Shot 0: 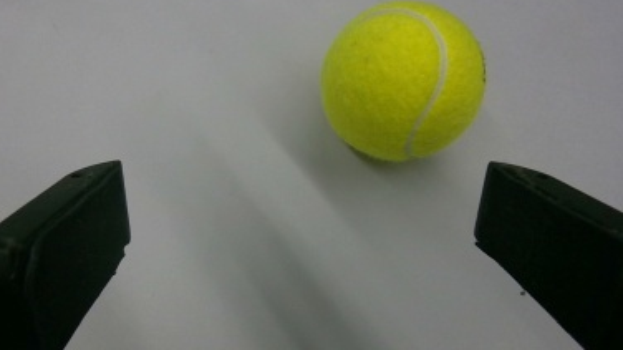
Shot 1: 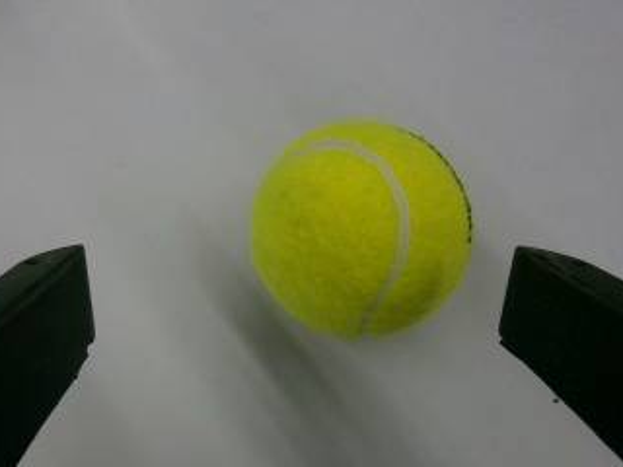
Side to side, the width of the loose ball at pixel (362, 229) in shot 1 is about 6.0 centimeters.
